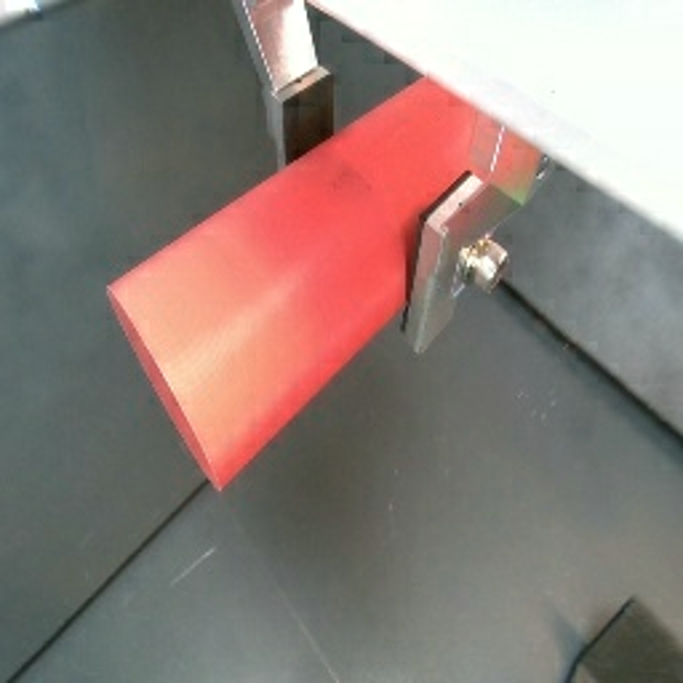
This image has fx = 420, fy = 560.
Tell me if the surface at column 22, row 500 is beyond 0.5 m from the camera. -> no
